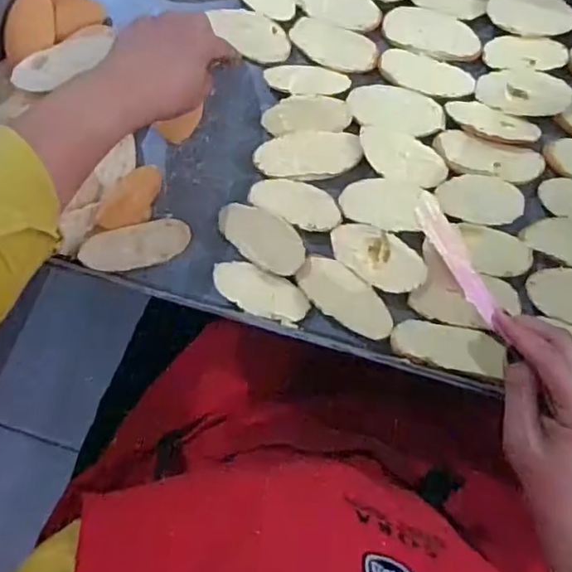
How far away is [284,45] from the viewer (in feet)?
1.707

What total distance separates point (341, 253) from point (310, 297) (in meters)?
0.044

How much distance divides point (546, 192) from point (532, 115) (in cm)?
7.0

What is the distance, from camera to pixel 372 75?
0.519 m

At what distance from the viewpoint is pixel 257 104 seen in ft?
1.737

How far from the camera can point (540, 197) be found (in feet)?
1.664

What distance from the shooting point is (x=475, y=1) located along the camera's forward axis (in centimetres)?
51.1

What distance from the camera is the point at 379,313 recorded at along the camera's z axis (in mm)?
505

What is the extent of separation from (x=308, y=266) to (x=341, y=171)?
8.7cm

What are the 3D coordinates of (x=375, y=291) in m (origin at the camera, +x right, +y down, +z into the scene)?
(0.075, -0.002, 0.504)

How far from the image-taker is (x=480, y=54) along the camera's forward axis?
0.512 meters

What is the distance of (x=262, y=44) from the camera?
0.521 m

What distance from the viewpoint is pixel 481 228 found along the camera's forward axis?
50.6 centimetres

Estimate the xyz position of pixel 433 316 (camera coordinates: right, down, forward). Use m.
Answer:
(0.123, 0.018, 0.507)

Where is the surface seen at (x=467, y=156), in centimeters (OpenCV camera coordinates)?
(16.0, -11.7, 50.7)
